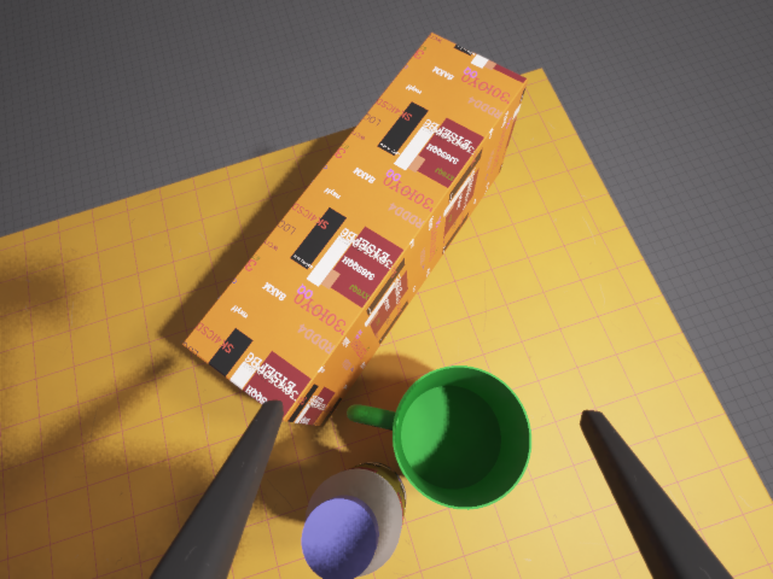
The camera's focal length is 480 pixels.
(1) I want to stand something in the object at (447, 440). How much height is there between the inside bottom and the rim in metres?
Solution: 0.087
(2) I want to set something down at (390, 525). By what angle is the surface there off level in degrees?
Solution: 69
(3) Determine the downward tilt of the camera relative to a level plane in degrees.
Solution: 72
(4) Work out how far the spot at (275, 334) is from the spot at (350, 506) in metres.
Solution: 0.096
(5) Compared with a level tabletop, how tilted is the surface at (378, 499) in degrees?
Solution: 69
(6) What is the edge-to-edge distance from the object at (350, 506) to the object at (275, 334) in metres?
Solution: 0.034
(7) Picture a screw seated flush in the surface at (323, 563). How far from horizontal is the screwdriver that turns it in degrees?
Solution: 90
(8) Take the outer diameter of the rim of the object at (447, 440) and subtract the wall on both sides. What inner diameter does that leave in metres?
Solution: 0.069
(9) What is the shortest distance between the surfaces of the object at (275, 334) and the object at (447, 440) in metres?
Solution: 0.015
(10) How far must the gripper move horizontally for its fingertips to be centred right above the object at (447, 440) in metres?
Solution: 0.019
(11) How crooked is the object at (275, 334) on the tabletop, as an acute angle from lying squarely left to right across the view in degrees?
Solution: 55
